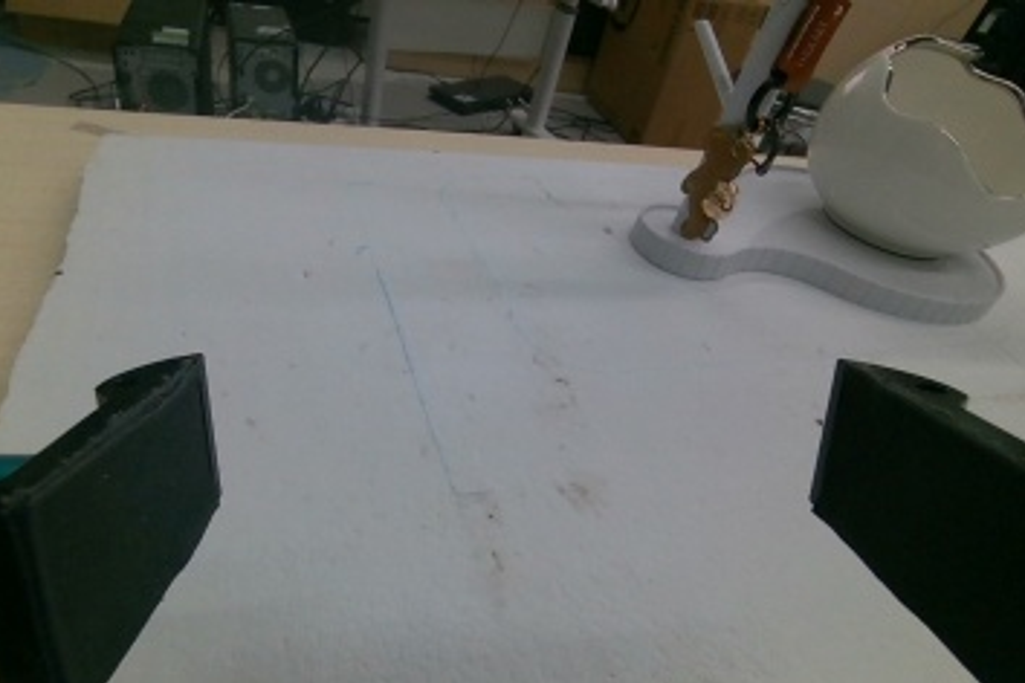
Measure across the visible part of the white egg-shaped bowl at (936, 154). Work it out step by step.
Physical size: about 12.6 cm
Edges: (849, 78), (1011, 239)
Apparent size = sqrt((1011 - 849)^2 + (239 - 78)^2) = 228 px
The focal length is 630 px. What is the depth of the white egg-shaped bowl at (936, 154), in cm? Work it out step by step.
Depth = focal length * physical size / apparent size = 630 * 12.6 / 228 = 34.8 cm
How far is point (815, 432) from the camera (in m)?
0.260
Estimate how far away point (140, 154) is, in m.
0.334
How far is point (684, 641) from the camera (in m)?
0.180
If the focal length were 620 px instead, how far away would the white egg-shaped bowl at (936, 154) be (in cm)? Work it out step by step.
Depth = focal length * physical size / apparent size = 620 * 12.6 / 228 = 34.3 cm
